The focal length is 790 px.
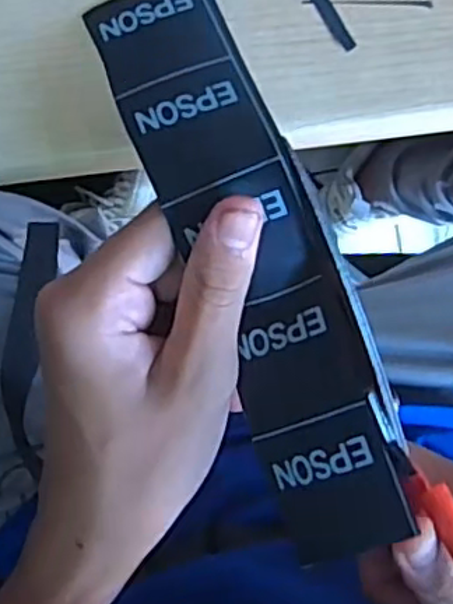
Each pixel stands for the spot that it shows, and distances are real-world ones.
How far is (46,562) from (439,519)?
0.123 metres

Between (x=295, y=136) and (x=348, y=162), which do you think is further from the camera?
(x=348, y=162)

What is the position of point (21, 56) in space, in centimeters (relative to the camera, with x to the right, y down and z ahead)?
(-6.9, -8.3, 26.3)

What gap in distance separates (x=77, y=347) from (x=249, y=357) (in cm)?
5.3

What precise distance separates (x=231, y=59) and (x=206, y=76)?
0.010 meters

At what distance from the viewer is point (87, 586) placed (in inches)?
9.91

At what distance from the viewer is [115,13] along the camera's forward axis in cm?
25.7

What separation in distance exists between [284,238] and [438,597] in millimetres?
122

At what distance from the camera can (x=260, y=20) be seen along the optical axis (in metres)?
0.264

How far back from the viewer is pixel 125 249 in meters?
0.234

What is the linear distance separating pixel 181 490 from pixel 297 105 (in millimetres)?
132

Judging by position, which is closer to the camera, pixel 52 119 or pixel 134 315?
pixel 134 315

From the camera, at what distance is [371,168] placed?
91.2cm

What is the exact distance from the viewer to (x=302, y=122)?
0.271 metres

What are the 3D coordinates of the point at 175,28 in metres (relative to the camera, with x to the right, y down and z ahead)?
(-0.017, -0.089, 0.253)

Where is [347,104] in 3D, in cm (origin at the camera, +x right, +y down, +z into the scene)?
(4.2, -6.9, 27.0)

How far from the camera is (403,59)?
10.50 inches

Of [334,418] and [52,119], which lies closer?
[334,418]

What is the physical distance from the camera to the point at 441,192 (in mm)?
806

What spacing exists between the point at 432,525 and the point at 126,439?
0.318 ft

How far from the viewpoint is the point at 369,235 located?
103.2cm

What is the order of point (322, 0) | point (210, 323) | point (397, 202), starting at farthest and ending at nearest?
point (397, 202)
point (322, 0)
point (210, 323)

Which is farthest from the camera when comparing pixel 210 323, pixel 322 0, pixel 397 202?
pixel 397 202
